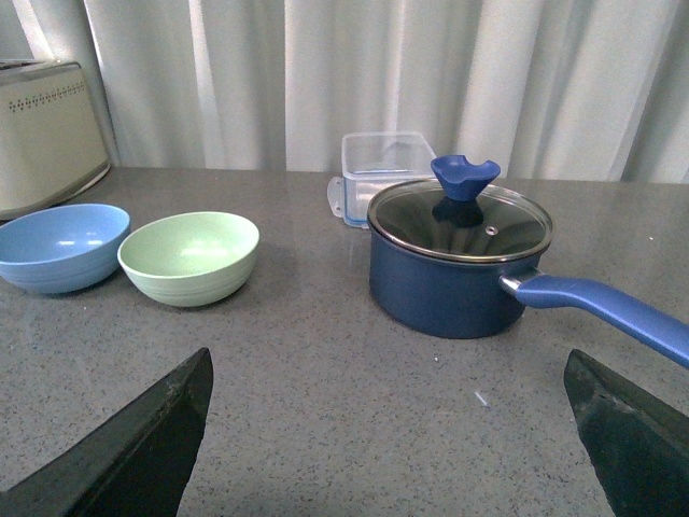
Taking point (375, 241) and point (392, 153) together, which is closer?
point (375, 241)

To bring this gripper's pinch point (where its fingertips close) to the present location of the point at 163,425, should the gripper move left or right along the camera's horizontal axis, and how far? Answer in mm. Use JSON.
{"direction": "left", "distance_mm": 41}

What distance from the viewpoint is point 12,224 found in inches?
18.29

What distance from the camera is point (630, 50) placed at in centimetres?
64.6

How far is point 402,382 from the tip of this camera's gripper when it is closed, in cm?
25.8

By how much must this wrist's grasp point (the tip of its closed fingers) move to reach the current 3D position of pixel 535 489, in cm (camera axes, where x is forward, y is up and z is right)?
(16.7, -12.0, 11.2)

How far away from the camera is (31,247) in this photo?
474mm

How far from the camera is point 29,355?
14.55 inches

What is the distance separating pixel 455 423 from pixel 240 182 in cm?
55.0

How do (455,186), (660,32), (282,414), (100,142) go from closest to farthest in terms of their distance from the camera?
(282,414) → (455,186) → (660,32) → (100,142)

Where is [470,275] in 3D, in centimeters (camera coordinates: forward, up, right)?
(34.6, -0.9, 10.1)

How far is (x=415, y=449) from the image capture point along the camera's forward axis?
0.29 m

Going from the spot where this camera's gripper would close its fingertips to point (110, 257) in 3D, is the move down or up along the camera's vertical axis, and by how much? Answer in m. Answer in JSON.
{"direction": "up", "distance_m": 0.029}

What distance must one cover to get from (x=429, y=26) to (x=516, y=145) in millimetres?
252

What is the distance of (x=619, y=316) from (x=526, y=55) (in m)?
0.53

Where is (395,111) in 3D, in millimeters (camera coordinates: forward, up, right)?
(708, 252, 83)

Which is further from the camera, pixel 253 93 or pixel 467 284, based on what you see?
pixel 253 93

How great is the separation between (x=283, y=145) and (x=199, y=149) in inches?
6.06

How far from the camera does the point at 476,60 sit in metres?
0.67

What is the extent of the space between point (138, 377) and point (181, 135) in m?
0.55

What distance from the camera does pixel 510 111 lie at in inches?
27.20

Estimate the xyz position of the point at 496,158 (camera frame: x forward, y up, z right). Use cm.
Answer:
(73.4, 18.1, 26.0)

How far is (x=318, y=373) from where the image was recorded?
1.160ft

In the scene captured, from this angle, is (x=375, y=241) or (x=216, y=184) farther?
(x=216, y=184)

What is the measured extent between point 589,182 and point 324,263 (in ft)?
1.73

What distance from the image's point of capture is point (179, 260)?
47.9 centimetres

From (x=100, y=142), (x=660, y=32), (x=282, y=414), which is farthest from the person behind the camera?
(x=100, y=142)
